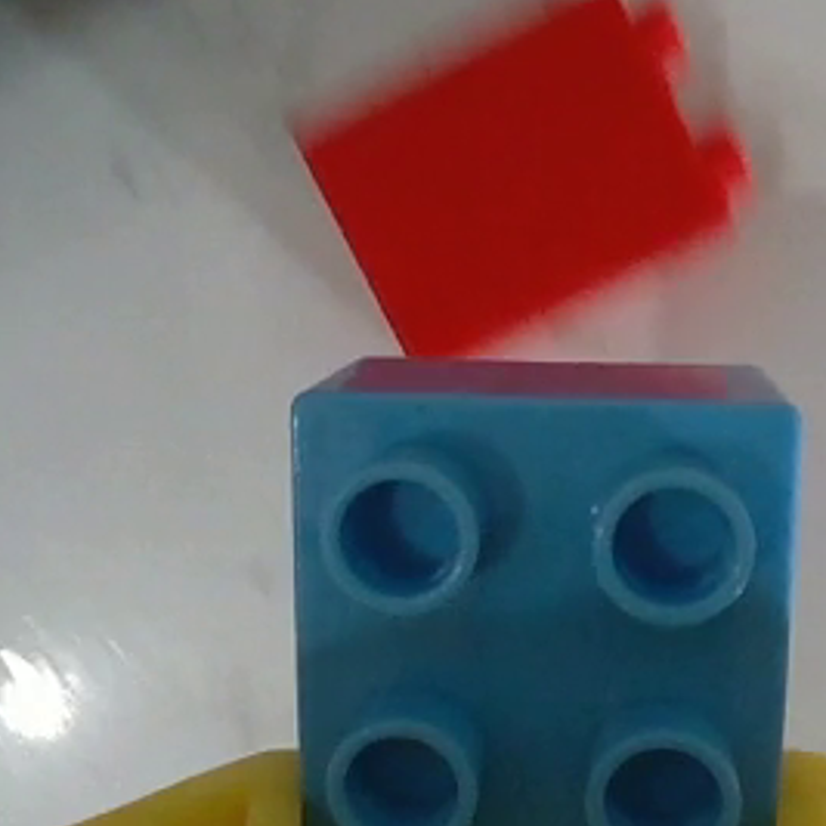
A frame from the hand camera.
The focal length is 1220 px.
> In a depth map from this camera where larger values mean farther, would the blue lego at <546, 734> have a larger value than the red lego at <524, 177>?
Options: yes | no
no
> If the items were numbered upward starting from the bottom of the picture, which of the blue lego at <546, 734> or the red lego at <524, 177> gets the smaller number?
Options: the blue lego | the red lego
the blue lego
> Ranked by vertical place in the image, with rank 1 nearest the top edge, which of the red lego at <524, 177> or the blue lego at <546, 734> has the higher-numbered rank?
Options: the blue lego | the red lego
the blue lego
